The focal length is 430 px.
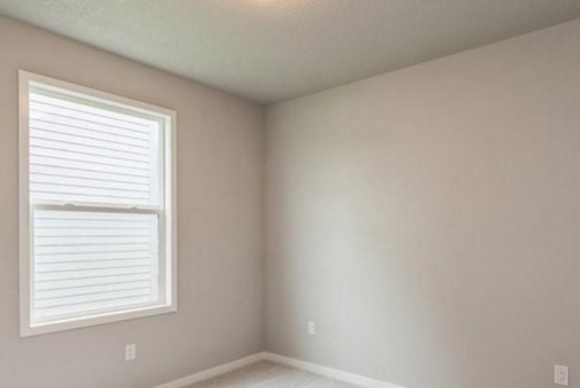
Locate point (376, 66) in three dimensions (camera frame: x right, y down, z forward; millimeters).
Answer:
(666, -969, 3286)

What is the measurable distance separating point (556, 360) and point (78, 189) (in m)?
3.30

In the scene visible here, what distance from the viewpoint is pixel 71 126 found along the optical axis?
3.08 m

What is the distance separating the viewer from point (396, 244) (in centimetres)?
325

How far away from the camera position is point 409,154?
3.22 meters

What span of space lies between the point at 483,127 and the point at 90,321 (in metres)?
2.98

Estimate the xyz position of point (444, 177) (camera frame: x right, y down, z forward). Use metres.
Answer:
(1.11, -0.12, 3.00)

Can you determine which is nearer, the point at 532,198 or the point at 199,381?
the point at 532,198

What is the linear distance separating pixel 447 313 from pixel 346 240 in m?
1.04

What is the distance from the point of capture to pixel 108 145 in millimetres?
3286

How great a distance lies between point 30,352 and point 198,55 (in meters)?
2.23

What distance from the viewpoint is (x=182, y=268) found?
11.7 ft

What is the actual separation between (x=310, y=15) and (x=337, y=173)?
145 centimetres

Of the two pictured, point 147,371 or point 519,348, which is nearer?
point 519,348

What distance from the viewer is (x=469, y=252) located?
283cm

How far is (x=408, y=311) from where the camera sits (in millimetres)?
3131

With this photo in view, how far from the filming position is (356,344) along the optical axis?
11.4 feet

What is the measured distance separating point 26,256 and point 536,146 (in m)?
3.22

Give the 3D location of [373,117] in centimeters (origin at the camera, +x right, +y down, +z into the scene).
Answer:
(69, -62, 348)

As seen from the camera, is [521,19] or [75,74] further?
[75,74]

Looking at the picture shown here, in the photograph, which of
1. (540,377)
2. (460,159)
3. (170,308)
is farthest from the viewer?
(170,308)

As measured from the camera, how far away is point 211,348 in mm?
3746

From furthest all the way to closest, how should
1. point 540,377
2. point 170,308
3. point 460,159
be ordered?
point 170,308 → point 460,159 → point 540,377
